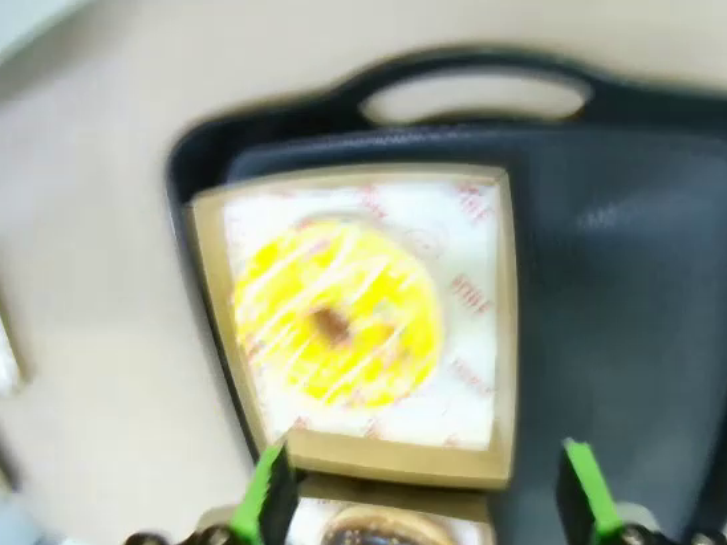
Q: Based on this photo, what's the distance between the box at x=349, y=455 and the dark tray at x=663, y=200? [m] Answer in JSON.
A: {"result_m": 0.193}
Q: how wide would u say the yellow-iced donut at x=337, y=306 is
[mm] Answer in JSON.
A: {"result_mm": 92}
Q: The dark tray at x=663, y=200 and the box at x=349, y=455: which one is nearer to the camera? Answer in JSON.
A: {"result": "dark tray"}
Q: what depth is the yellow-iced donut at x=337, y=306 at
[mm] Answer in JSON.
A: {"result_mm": 199}
